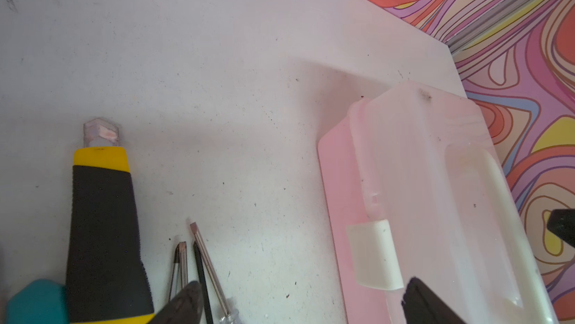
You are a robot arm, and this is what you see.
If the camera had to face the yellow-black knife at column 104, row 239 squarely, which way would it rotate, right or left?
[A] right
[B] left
B
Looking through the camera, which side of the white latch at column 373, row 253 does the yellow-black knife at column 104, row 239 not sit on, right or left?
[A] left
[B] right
B
